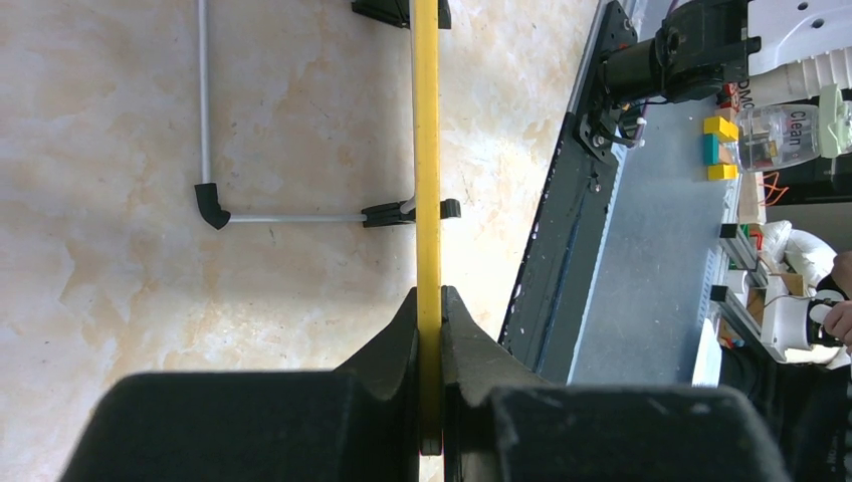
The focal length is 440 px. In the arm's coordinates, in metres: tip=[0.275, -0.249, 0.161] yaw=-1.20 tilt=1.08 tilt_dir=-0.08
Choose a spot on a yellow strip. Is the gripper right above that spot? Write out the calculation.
Yellow strip: pixel (424, 80)
Where the gripper would land: (280, 280)
Error right in the picture ~ -0.032 m, ignoring height (the point only appears right of the landing spot because of the viewpoint)
Error up in the picture ~ 0.055 m
Picture right, in the arm's axes = (cos(yaw), sin(yaw)) = (cos(-1.20), sin(-1.20)) = (0.362, -0.932)
Picture up, in the arm's axes = (-sin(yaw), cos(yaw)) = (0.932, 0.362)
Move = error right * picture right + error up * picture up = -0.032 * (0.362, -0.932) + 0.055 * (0.932, 0.362) = (0.040, 0.050) m
Goal = tip + move = (0.275, -0.249) + (0.040, 0.050) = (0.315, -0.199) m
Length of the move = sqrt(0.040**2 + 0.050**2) = 0.064 m
Lined up (within 0.02 m)? 0.064 >= 0.02, so no
